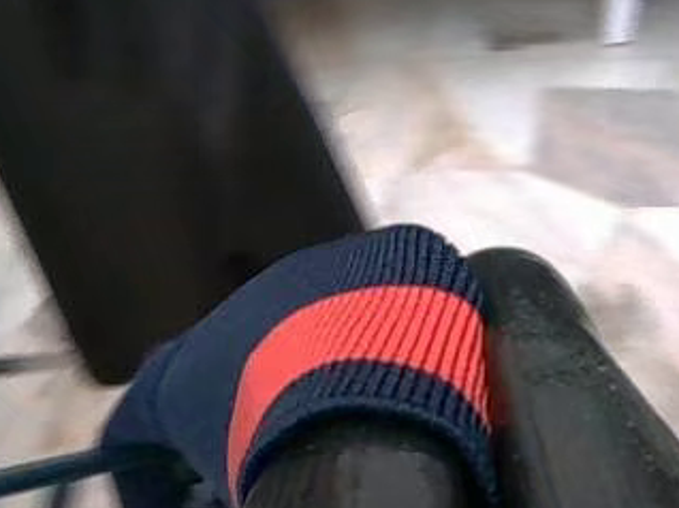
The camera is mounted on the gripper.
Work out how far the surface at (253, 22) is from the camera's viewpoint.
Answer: 15.2 in
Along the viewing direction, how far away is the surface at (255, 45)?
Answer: 15.4 in
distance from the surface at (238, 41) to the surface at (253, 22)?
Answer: 0.5 in
